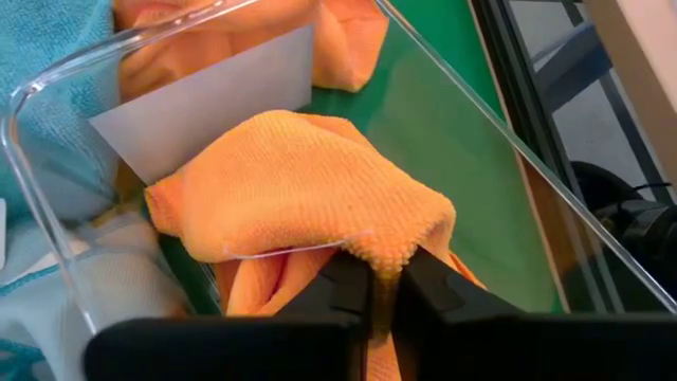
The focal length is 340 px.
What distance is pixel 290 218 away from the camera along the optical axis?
0.098 meters

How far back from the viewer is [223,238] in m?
0.112

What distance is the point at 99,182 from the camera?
0.176m

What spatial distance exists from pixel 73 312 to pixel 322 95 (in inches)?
7.61

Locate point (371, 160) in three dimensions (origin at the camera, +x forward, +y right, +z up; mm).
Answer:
(105, 10, 10)

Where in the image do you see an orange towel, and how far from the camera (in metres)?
[307,185], 0.105 metres

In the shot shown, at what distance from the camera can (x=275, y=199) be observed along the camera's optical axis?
10.7 centimetres

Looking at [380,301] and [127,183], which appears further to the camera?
[127,183]

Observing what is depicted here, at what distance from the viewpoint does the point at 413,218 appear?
0.283 feet

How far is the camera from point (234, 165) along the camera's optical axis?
129 mm

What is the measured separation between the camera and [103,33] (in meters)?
0.172

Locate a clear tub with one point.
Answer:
[477,116]

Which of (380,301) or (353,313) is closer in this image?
(353,313)

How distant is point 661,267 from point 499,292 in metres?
0.627

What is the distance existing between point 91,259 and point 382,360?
12.6 cm

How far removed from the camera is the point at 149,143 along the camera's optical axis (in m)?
0.168

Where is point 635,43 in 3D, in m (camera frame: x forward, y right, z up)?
(0.307, 0.266, 0.133)

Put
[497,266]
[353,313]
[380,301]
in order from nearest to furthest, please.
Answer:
[353,313] < [380,301] < [497,266]

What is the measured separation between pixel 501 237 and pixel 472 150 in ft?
0.223
